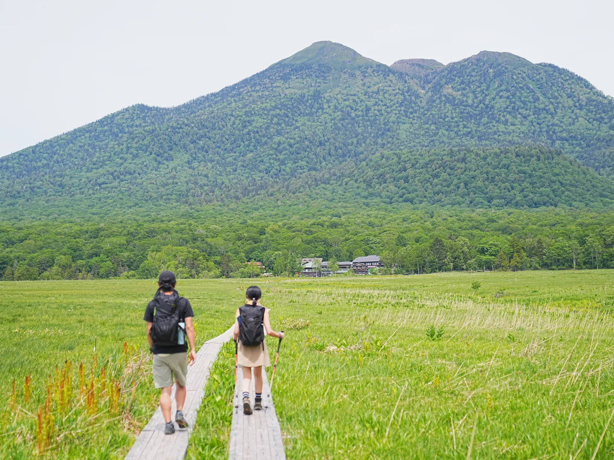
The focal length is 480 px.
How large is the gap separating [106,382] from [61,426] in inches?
54.4

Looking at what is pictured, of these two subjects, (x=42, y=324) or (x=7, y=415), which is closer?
(x=7, y=415)

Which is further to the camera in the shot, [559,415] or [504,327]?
[504,327]

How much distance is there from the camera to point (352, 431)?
702 cm

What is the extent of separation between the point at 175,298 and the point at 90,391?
6.55ft

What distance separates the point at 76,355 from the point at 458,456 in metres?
11.6

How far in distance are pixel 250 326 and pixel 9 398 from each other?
5213 millimetres

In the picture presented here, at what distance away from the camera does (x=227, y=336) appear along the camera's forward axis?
655 inches

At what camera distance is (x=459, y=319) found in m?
23.9

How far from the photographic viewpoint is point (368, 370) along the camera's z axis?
1119cm

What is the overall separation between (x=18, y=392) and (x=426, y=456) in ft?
26.9

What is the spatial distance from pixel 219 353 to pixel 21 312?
61.8 ft

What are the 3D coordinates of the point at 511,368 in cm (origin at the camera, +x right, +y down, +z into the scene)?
(494, 334, 1157)

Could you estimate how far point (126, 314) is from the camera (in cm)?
2686

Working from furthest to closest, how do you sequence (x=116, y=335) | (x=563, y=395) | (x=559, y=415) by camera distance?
1. (x=116, y=335)
2. (x=563, y=395)
3. (x=559, y=415)

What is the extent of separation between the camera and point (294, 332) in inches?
740

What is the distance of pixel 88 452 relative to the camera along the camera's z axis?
20.6 feet

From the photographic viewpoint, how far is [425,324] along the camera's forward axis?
22506 mm

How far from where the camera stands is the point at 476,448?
6314 millimetres

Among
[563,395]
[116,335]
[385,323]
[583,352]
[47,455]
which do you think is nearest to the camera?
[47,455]

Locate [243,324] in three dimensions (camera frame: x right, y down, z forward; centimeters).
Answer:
(-105, 158, 805)

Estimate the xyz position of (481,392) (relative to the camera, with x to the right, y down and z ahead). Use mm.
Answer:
(3359, 3134, 9221)

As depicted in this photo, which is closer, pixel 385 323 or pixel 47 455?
pixel 47 455
